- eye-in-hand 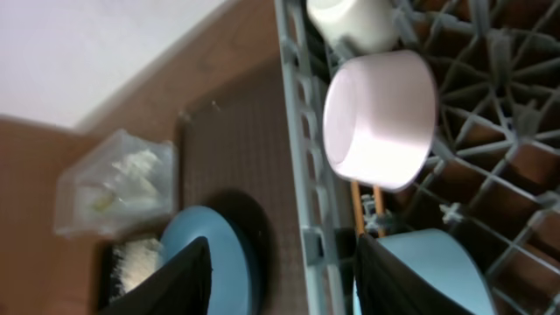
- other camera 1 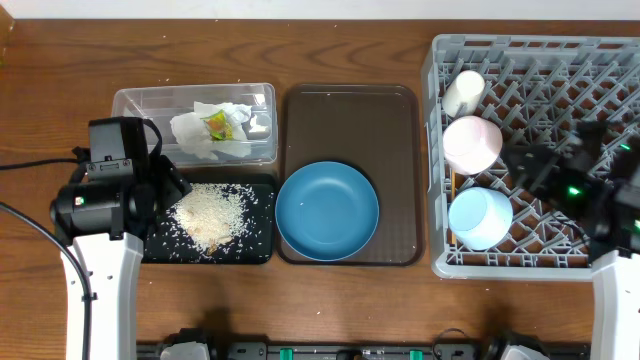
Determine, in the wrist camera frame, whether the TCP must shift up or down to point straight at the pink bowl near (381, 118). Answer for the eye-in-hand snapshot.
Up
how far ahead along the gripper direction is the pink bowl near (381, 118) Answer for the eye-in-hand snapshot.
About 11.5 centimeters
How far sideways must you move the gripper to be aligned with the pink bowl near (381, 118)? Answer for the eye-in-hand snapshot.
7.0 centimeters to the right
